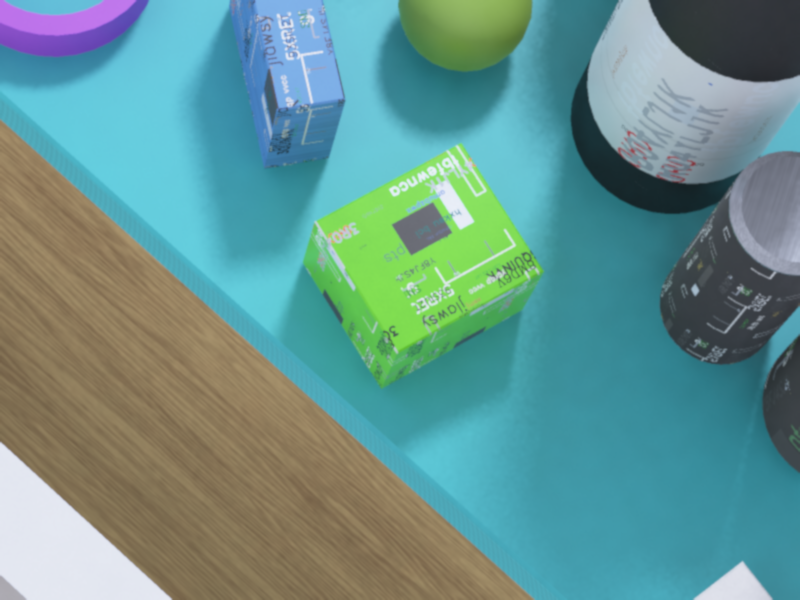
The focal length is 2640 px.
The estimated depth of the box at (421,265) from the camera is 1.112 metres.
The estimated depth of the can at (739,267) from the camera is 1.067 metres.
The surface at (329,230) lies at roughly 1.111 metres from the camera.
The camera's distance to the surface at (675,212) comes out to 1.192 metres.
The camera's distance to the surface at (468,1) comes out to 1.153 metres.
The depth of the surface at (771,359) is 1.178 metres.
The z-distance from the camera to the surface at (719,506) is 1.154 metres.
